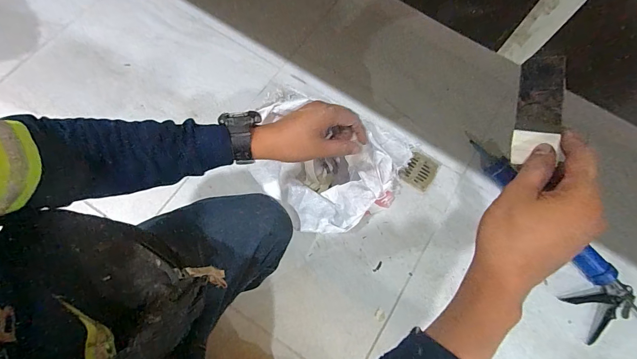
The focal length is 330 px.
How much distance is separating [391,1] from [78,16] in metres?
0.956

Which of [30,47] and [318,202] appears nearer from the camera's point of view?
[318,202]

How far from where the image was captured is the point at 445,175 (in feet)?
2.933

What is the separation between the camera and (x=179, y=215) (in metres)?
0.542

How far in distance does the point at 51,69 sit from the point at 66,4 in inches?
9.93

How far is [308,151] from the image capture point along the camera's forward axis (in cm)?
43.5

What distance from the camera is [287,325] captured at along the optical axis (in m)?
0.762

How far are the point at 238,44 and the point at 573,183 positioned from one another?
968 mm

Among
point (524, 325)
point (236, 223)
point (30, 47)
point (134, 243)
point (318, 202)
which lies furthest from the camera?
point (30, 47)

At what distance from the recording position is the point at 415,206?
2.851 feet

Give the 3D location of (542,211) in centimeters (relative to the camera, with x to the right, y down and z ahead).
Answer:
(17.2, 2.5, 25.5)

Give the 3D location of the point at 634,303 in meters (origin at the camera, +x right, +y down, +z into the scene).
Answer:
(0.735, 0.289, 0.775)

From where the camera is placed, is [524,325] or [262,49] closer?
[524,325]

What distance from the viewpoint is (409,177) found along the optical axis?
0.892 meters

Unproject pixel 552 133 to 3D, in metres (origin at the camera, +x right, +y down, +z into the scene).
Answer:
(0.206, -0.040, 0.294)

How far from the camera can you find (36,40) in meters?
0.975

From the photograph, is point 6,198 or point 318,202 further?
point 318,202

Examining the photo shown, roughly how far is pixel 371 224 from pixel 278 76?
1.634 feet

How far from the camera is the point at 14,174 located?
29.1 cm

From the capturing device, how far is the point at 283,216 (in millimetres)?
598

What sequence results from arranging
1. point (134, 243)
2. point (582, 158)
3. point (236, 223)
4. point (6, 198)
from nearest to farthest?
1. point (582, 158)
2. point (6, 198)
3. point (134, 243)
4. point (236, 223)

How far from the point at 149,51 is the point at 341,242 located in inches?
30.64
